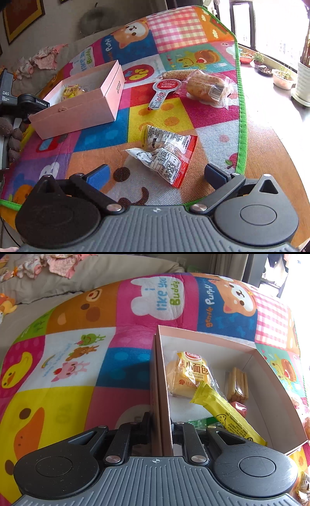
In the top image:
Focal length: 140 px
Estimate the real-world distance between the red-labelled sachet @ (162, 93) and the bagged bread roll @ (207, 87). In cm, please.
approx. 8.6 centimetres
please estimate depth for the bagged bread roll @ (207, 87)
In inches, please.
approx. 8.8 inches
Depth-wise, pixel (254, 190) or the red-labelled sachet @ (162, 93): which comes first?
pixel (254, 190)
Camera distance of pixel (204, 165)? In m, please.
approx. 0.156 metres
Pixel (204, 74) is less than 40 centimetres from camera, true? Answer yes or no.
yes
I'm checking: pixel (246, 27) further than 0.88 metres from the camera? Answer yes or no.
yes
